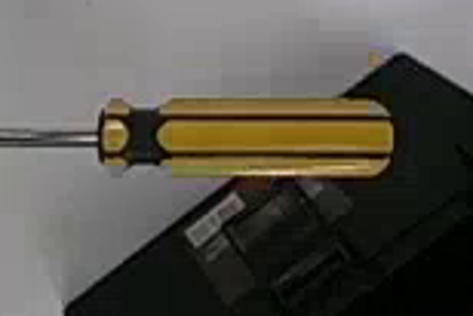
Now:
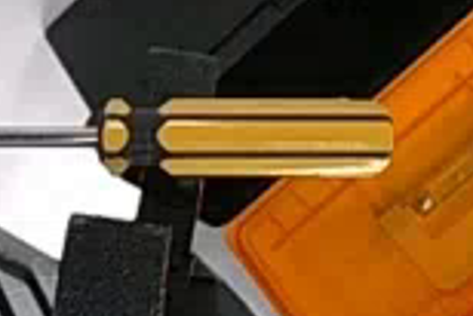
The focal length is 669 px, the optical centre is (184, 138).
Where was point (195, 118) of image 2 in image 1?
moved
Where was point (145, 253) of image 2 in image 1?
moved
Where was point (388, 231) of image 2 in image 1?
out of view
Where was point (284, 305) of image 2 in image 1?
out of view
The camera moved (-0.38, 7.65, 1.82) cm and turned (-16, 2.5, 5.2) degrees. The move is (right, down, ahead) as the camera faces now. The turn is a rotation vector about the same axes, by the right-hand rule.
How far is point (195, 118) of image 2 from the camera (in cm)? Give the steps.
In image 1: it moved, so can't triangulate
Depth ≈ 17.4 cm
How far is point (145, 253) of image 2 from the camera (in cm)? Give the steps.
In image 1: it moved, so can't triangulate
Depth ≈ 16.9 cm
